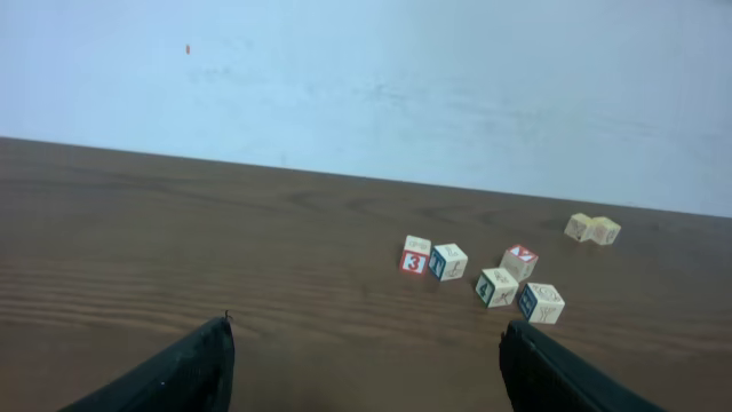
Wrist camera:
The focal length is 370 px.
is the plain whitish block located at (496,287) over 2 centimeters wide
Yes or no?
yes
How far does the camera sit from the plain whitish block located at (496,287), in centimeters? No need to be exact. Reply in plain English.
The range from the camera to the plain whitish block located at (496,287) is 38 centimeters.
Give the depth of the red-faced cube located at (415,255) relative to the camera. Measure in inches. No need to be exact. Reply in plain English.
Relative to the camera, the red-faced cube located at (415,255) sits at a depth of 16 inches.
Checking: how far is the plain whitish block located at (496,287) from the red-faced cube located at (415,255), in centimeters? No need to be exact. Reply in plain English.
As the crow flies, the plain whitish block located at (496,287) to the red-faced cube located at (415,255) is 9 centimeters.
